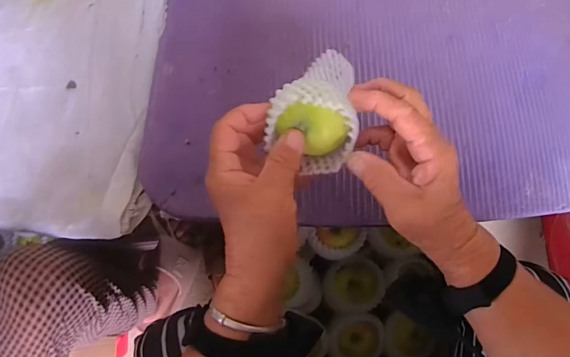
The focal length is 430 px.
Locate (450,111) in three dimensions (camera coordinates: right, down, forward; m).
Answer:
(0.172, -0.064, 0.419)

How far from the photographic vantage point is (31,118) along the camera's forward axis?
44.3 cm

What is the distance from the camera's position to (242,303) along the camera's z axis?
291mm

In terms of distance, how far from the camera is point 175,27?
17.45 inches

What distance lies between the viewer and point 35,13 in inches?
18.78

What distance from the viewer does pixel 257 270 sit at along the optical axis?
11.48 inches

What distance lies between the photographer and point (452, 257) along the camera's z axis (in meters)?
0.30

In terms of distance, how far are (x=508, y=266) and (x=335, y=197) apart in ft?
0.57

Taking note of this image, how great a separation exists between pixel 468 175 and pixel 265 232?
229mm

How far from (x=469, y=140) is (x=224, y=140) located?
0.25 m

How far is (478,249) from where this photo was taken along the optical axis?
0.969ft

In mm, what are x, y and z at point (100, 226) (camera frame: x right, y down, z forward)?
(-169, 50, 372)

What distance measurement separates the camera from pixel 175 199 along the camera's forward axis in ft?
1.30

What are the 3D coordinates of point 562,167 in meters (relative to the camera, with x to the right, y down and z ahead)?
(0.299, 0.003, 0.396)

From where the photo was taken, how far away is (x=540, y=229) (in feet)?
2.68
